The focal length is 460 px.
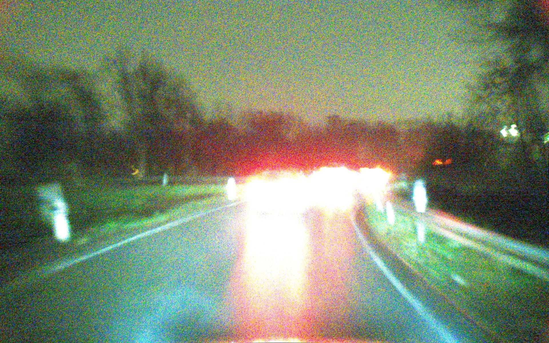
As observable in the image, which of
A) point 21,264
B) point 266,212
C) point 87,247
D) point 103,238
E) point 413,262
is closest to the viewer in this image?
point 21,264

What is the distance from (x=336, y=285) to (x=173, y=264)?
271 centimetres

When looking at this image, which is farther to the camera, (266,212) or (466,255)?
(266,212)

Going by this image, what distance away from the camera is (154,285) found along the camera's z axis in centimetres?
623

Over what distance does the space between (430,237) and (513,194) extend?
3.77 metres

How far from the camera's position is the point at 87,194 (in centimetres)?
2831

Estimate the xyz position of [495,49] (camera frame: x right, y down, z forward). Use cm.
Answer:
(485, -255, 1033)

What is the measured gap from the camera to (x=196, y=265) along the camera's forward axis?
736 cm

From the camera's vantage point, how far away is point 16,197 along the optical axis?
2448 centimetres

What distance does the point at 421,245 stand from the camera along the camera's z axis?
30.5ft

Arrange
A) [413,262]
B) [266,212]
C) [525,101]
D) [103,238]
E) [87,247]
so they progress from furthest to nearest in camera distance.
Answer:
1. [266,212]
2. [525,101]
3. [103,238]
4. [87,247]
5. [413,262]

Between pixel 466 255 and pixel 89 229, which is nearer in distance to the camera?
pixel 466 255

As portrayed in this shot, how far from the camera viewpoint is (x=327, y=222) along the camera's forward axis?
14.2 meters

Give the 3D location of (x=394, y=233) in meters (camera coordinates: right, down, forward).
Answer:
(2.75, 1.46, 11.00)

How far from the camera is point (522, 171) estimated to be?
13.5m

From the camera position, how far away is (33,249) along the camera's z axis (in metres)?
8.88

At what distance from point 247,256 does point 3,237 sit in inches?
284

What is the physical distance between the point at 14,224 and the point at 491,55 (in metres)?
14.9

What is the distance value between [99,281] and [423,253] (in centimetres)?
552

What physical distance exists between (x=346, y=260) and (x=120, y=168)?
2505 inches

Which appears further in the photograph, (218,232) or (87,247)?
(218,232)

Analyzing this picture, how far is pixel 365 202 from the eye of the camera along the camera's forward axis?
2168 cm

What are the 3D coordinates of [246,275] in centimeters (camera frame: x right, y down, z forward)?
(-49, 151, 683)
